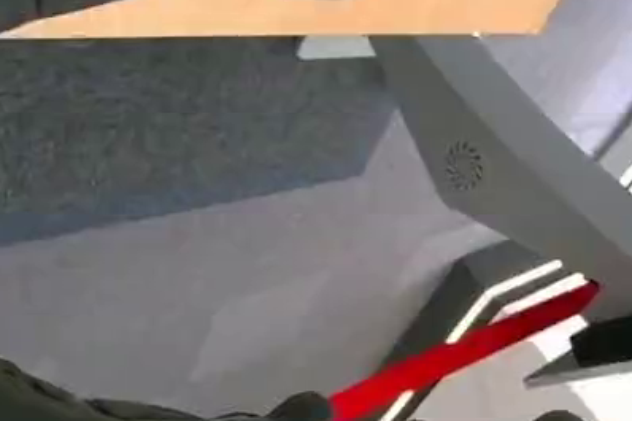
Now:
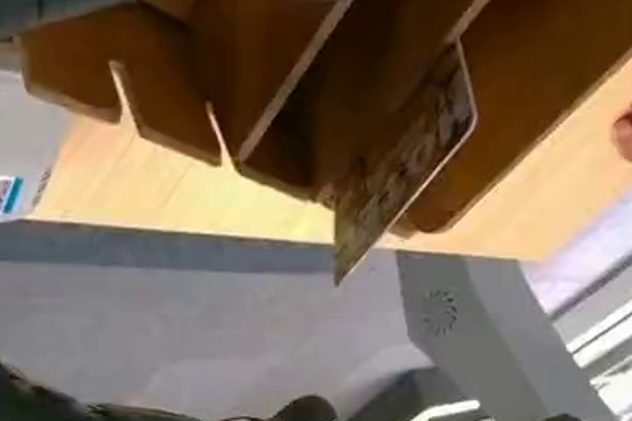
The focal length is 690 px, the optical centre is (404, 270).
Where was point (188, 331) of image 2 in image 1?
[233, 268]
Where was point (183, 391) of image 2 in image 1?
[248, 330]
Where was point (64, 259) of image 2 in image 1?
[92, 224]
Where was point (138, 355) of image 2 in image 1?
[194, 303]
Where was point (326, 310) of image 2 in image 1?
[361, 212]
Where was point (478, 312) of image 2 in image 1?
[502, 153]
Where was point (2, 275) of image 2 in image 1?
[40, 255]
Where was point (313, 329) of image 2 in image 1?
[353, 238]
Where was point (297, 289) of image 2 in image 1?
[326, 200]
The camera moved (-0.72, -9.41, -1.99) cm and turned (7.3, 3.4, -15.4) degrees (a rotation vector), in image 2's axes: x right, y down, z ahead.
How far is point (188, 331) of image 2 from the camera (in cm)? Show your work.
Match in image 1: (233, 268)
Lens distortion: small
Corrected for the turn = (233, 268) rotated by (-7.3, -3.4, 15.4) degrees = (184, 304)
Shift in y = 304 - 331 = -27 px
Pixels from centre = 304 - 270 = 34 px
Depth = (focal length × move down - pixels from centre × move ahead) / shift = (690 × (-9.41) - 34 × (-1.99)) / (-27) = (-6492.9 - (-67.66)) / (-27) = -6425.24 / (-27) = 238.0 cm
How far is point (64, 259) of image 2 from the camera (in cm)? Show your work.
Match in image 1: (92, 224)
Lens distortion: small
Corrected for the turn = (92, 224) rotated by (-7.3, -3.4, 15.4) degrees = (57, 222)
Shift in y = 222 - 259 = -37 px
Pixels from centre = 222 - 270 = -48 px
Depth = (focal length × move down - pixels from centre × move ahead) / shift = (690 × (-9.41) - (-48) × (-1.99)) / (-37) = (-6492.9 - 95.52) / (-37) = -6588.42 / (-37) = 178.1 cm
